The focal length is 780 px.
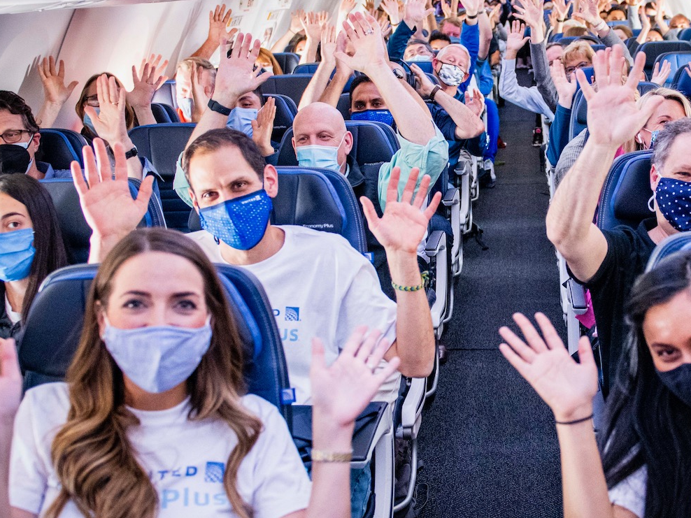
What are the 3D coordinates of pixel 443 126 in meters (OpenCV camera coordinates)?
(0.76, -1.02, 6.03)

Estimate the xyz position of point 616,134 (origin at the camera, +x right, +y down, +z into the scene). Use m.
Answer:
(0.84, -0.39, 2.36)

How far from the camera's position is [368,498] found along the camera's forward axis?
2488mm

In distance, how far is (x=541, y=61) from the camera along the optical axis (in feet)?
25.0

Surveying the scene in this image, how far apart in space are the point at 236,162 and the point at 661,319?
1.50 meters

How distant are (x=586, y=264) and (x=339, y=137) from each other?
6.63 ft

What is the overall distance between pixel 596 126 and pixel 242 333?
129cm

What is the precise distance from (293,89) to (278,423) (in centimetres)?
586

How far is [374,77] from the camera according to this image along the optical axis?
359 centimetres

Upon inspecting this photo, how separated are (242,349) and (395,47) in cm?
799

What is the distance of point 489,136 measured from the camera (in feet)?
24.9

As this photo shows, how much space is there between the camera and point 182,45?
10483mm

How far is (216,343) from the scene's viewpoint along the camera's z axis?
1803mm

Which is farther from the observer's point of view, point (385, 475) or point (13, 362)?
point (385, 475)

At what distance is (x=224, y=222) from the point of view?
103 inches

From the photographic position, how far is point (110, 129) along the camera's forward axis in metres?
3.84

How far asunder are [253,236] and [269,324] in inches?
28.0

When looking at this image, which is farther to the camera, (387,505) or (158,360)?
(387,505)

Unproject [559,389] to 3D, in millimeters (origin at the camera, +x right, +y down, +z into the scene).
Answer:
(440, 270, 1562)

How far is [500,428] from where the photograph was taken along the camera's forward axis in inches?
157

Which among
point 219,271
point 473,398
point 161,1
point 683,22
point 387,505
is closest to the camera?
point 219,271

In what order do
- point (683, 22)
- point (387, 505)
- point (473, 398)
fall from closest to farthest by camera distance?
point (387, 505) < point (473, 398) < point (683, 22)

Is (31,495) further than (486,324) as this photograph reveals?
No
